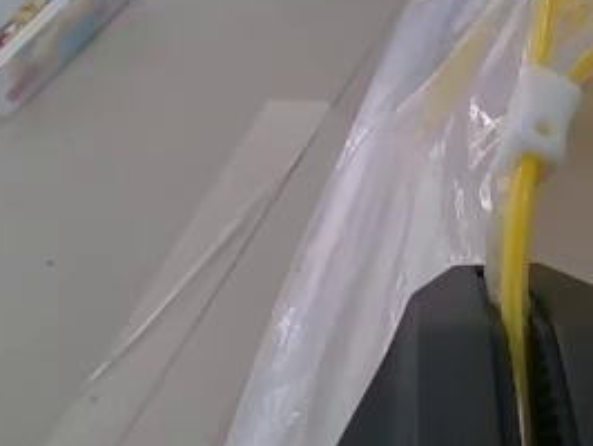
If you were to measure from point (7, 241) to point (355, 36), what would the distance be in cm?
15.3

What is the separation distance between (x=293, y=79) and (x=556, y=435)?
0.252 m

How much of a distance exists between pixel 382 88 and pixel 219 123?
6.8 centimetres

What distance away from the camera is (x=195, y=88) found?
0.344 metres

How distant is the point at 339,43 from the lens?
30.8cm

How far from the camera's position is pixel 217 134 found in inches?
12.30

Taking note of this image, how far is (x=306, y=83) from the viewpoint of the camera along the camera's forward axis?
0.303 m

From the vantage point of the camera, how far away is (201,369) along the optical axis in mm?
241

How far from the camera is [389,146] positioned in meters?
0.253

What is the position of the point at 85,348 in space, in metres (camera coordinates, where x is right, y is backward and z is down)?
(-0.063, -0.275, 0.038)

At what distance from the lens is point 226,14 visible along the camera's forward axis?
37.0cm

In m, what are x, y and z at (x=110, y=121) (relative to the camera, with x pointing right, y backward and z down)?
(-0.074, -0.365, -0.041)

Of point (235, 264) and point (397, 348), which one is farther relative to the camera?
point (235, 264)

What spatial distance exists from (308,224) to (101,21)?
0.222 meters

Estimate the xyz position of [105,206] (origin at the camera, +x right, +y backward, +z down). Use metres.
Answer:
(-0.067, -0.324, -0.006)

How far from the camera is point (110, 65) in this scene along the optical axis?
15.73 inches

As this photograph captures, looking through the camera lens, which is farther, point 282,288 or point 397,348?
point 282,288

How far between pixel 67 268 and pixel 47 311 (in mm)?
17

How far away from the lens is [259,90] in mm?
316
